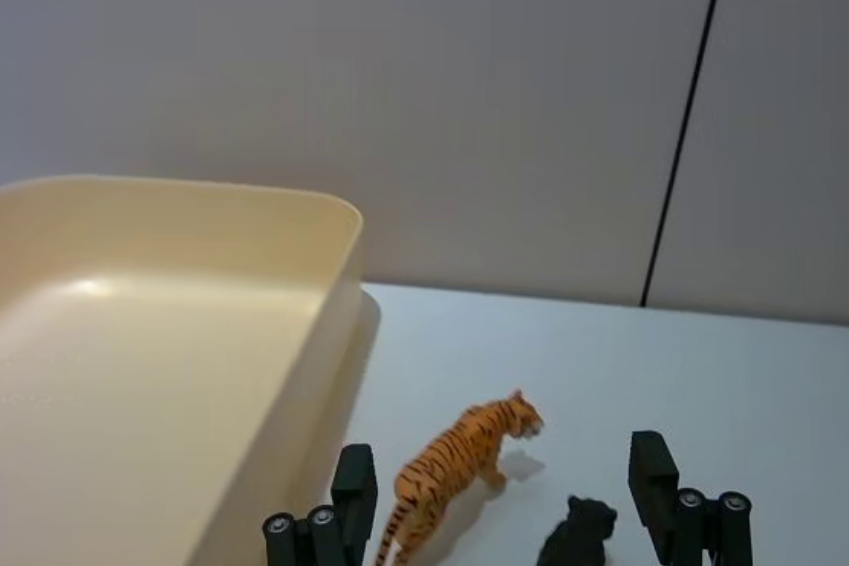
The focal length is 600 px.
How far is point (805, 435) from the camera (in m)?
0.377
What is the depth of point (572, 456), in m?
0.349
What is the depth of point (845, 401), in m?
0.408
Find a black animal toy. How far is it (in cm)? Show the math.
Location: (577, 540)
Edge pixels: (548, 536), (604, 550)
Span in the image = √((604 - 548)² + (550 - 536)²) = 58 px
Physical span ≈ 2.8 cm
Distance = focal length · physical span / span in the image = 600 · 2.8 / 58 = 29.0 cm
